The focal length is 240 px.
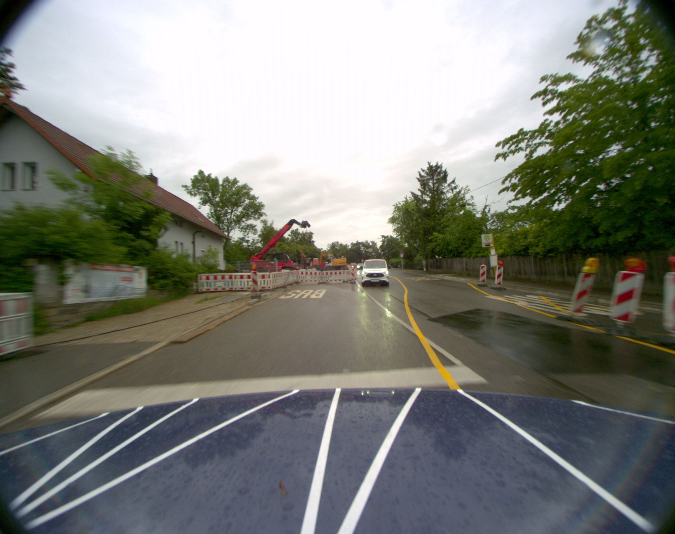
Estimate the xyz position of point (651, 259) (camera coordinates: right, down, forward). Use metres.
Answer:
(11.60, -0.36, 8.79)

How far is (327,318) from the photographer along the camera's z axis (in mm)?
7661

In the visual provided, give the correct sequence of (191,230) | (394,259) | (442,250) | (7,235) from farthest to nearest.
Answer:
(394,259) > (442,250) > (191,230) > (7,235)

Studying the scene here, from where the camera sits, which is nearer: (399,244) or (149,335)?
(149,335)

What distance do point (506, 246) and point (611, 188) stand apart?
5.48 meters

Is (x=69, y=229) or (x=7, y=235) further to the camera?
(x=69, y=229)

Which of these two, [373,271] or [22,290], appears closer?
[22,290]

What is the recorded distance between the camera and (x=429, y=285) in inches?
645

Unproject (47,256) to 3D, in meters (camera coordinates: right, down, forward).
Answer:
(-7.17, -0.33, 5.83)

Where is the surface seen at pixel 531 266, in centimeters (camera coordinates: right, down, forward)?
(1173, -18, 1443)

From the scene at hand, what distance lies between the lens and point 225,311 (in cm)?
858

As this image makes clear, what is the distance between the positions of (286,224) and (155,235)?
703 inches

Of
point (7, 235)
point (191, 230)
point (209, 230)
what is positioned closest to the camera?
point (7, 235)

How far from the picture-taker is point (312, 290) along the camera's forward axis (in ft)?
52.7

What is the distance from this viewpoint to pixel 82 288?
21.6 feet

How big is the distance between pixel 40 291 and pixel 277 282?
32.7ft

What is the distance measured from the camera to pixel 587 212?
9470mm

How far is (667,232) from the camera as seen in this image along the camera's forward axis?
29.8 feet

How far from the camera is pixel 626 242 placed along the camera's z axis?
9014mm

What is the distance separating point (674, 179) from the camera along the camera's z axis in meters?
7.36

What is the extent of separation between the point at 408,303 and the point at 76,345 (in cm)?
1021

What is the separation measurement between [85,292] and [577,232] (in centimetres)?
1810

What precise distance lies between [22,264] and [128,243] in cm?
349
